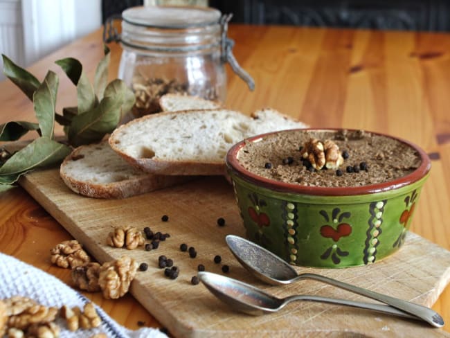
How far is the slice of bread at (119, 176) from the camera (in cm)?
75.0
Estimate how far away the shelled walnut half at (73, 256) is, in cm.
64.0
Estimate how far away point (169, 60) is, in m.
0.907
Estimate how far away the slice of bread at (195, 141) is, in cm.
78.2
